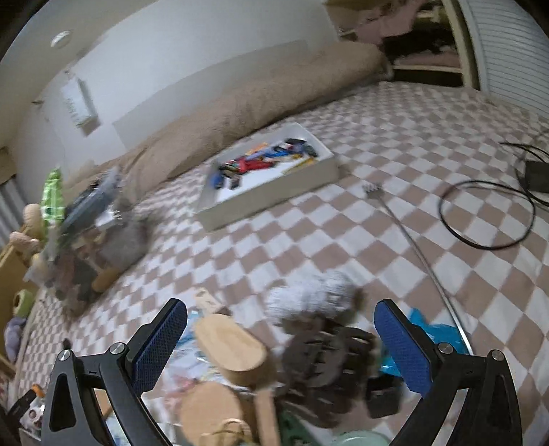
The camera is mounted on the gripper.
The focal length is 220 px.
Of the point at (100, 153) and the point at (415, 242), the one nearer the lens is the point at (415, 242).
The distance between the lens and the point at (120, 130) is 36.0 inches.
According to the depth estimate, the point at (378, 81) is 32.6 inches from the camera.
